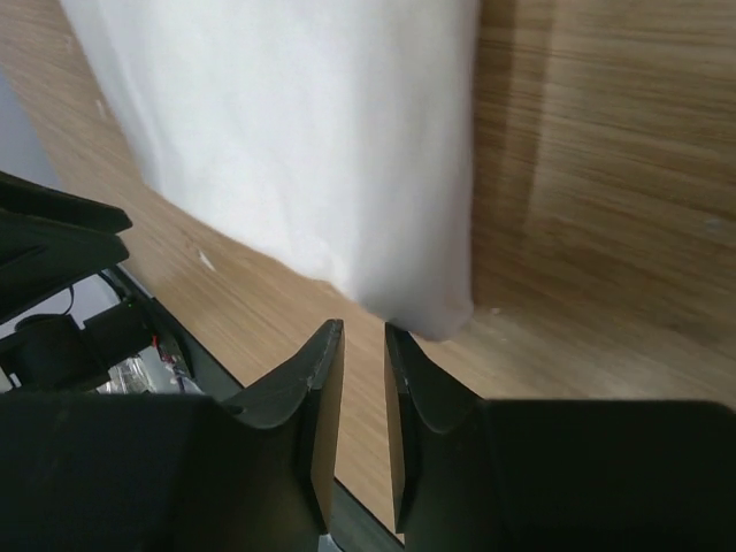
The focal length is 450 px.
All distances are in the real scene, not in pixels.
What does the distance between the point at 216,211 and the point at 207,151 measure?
0.028 m

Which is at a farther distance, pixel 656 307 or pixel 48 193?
pixel 48 193

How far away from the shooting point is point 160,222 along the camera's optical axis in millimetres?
344

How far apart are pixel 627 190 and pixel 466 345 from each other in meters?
0.075

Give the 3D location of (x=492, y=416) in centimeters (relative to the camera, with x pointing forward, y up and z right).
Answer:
(3.4, -1.1, 0.9)

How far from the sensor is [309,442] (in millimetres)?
73

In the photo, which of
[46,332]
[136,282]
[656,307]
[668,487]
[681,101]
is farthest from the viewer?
[136,282]

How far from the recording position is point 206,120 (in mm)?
174

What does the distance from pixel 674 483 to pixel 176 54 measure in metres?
0.191

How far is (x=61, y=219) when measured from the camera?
23.3 centimetres

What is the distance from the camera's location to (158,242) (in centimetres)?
37.6

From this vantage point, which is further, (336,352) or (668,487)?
(336,352)

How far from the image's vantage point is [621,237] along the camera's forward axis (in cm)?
9.6

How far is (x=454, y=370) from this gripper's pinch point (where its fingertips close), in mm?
39

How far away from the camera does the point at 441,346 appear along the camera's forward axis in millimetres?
160

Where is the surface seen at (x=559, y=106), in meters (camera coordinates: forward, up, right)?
(0.092, 0.035, 0.039)

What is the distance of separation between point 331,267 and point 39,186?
0.185 meters

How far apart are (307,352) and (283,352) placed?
0.177 meters

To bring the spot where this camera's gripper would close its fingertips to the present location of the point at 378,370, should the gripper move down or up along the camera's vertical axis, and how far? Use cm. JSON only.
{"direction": "down", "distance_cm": 2.5}

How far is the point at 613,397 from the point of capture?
0.383 ft

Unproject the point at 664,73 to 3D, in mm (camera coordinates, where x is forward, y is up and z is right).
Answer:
(77, 35, 51)

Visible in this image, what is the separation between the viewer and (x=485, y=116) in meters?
0.105

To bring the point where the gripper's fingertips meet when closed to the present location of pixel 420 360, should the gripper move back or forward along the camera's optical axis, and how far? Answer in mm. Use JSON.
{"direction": "back", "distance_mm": 45}

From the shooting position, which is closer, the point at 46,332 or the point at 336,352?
the point at 336,352

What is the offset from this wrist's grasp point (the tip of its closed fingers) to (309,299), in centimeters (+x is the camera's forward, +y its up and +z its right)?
(6.9, 0.6, -2.6)

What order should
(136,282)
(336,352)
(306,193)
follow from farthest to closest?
1. (136,282)
2. (306,193)
3. (336,352)
